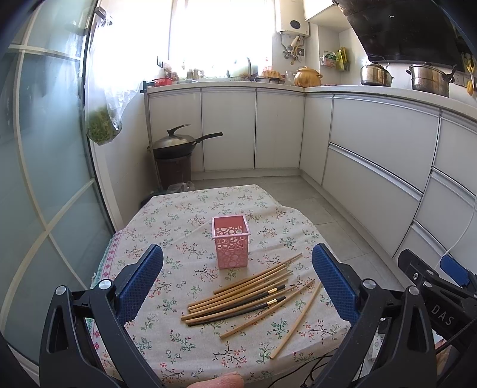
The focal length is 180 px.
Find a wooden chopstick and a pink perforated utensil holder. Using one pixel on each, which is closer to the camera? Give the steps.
Wooden chopstick: pixel (277, 306), depth ~ 30.4 cm
Pink perforated utensil holder: pixel (229, 237), depth ~ 35.6 cm
Compare the depths: 30.4 < 35.6
Closer to the camera: wooden chopstick
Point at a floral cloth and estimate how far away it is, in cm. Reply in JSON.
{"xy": [189, 348], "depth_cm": 22.4}
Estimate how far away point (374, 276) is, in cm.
59.3
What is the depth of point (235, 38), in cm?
142.6
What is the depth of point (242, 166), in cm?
146.5
